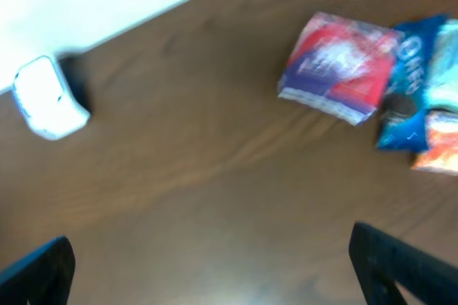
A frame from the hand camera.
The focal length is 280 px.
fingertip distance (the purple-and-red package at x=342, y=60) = 380 millimeters
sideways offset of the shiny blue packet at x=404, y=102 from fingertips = right: 273 millimeters
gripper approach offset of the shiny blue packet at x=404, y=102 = 298 millimeters
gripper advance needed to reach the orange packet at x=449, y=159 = 247 millimeters
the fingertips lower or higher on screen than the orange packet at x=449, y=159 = lower
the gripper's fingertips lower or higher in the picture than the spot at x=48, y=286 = higher
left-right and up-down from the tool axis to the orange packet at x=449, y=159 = right: 317 millimeters, down: 85 millimeters
